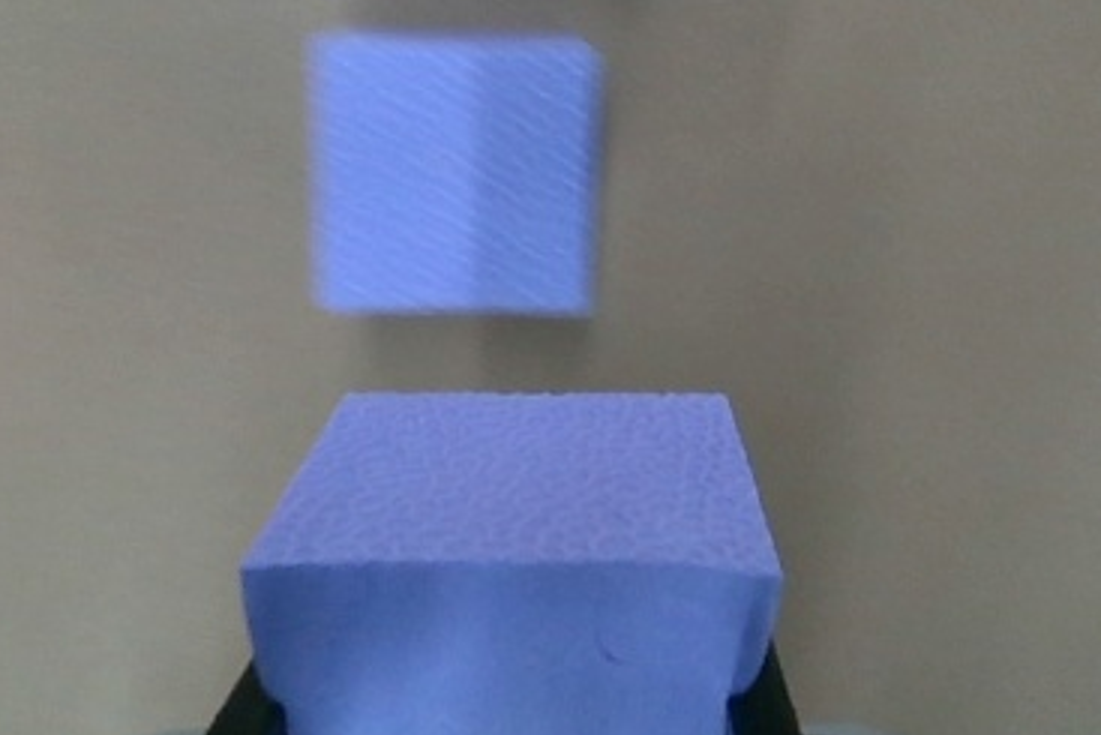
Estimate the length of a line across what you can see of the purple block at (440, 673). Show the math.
Real size ≈ 5.5 cm
Opposite edges: (262, 673), (754, 673)
Size in the image = 754 - 262 = 492 px
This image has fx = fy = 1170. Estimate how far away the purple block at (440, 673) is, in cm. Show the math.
Distance = focal length * real size / size in the image = 1170 * 5.5 / 492 = 13.1 cm
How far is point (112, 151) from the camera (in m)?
0.304
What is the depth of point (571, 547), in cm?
13.1
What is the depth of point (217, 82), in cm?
30.3
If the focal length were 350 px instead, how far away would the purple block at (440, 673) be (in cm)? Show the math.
Distance = focal length * real size / size in the image = 350 * 5.5 / 492 = 3.9 cm
